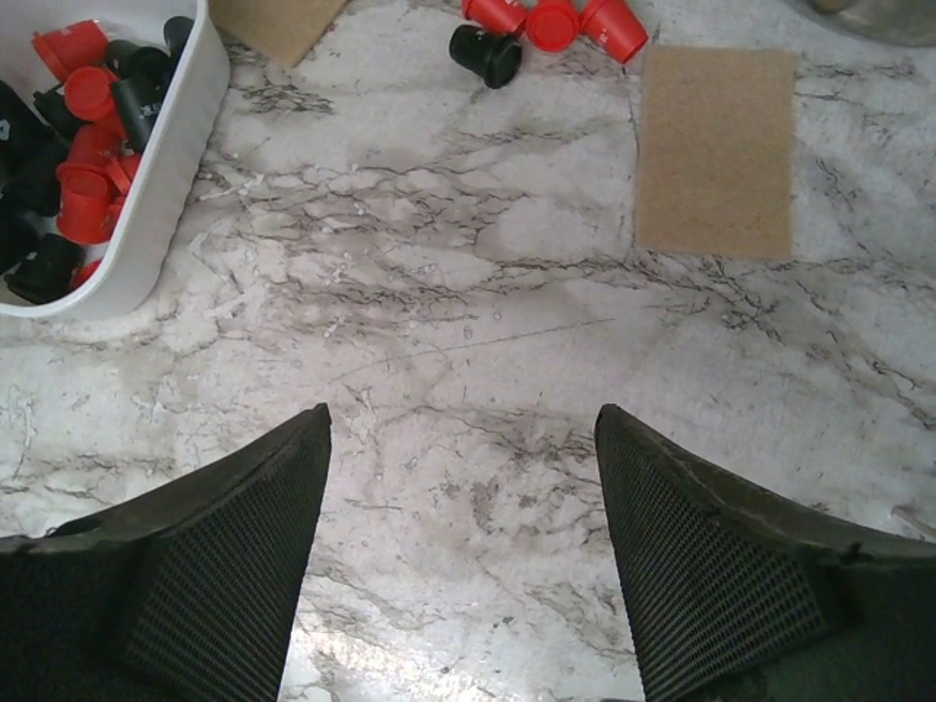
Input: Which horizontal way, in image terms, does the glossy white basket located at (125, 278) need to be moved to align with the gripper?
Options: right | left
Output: right
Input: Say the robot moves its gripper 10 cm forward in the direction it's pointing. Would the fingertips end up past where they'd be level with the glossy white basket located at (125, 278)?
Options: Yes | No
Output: No
